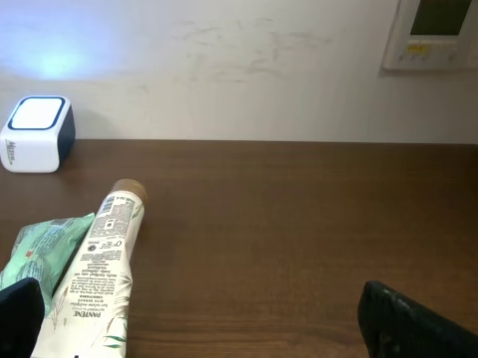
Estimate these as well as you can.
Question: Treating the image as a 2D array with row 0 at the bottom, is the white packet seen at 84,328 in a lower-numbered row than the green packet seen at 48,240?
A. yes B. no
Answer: A

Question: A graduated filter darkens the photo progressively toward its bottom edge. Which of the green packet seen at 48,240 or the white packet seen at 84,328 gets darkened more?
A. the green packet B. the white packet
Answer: B

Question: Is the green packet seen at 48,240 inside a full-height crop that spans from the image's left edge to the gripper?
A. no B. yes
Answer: B

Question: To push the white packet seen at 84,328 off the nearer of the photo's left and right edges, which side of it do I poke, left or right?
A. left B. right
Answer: B

